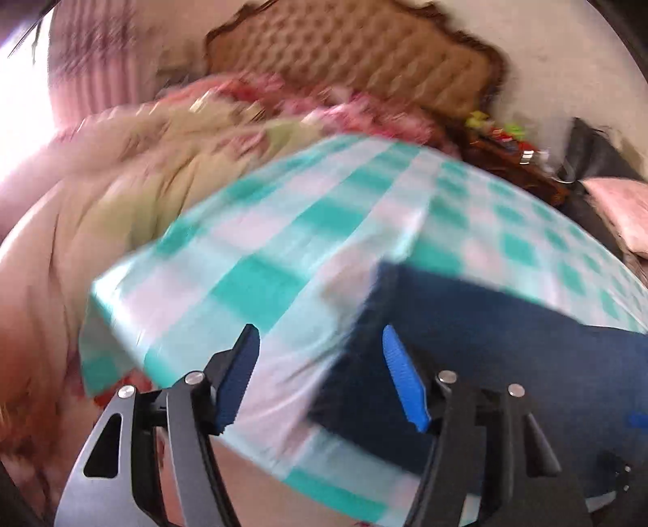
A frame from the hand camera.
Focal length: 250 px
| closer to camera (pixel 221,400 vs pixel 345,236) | Pixel 221,400 |
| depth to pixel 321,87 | 1081 mm |
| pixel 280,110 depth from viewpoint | 716 mm |
